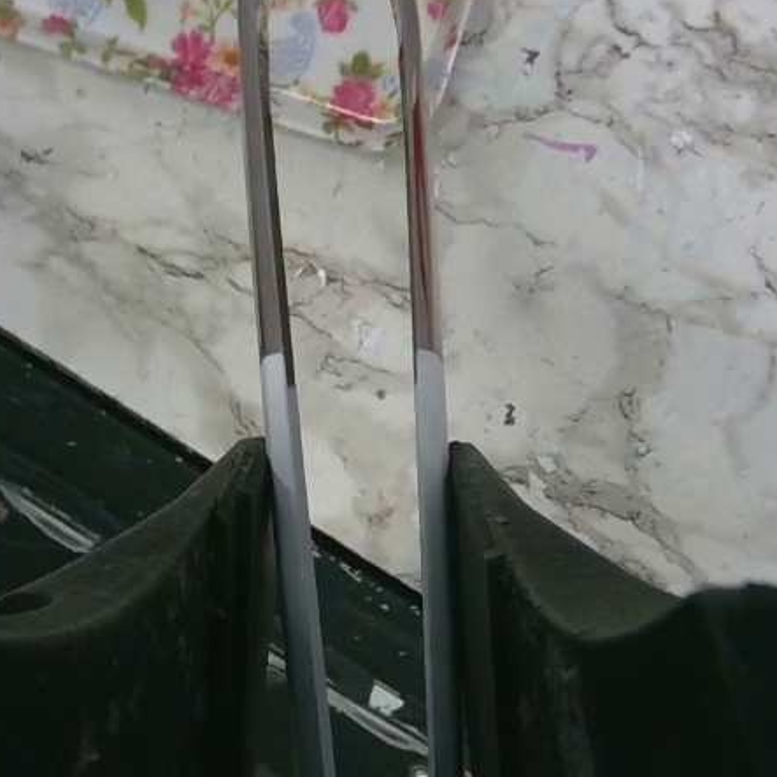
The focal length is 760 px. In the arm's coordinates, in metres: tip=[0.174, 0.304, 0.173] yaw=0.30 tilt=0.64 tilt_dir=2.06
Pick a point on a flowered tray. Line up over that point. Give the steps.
Flowered tray: at (135, 18)
Going straight down, the gripper lands at: (436, 309)
Offset right in the image ≈ -0.113 m
Offset up in the image ≈ 0.111 m
Image right, in the arm's axes = (cos(yaw), sin(yaw)) = (cos(0.30), sin(0.30)) = (0.955, 0.296)
Image up, in the arm's axes = (-sin(yaw), cos(yaw)) = (-0.296, 0.955)
Move = offset right · image right + offset up · image up = -0.113 · (0.955, 0.296) + 0.111 · (-0.296, 0.955) = (-0.141, 0.073) m
New position = tip + move = (0.174, 0.304) + (-0.141, 0.073) = (0.033, 0.377) m
Length of the move = √((-0.141)² + 0.073²) = 0.159 m
Already lined up (within 0.02 m)? 0.159 ≥ 0.02, so no
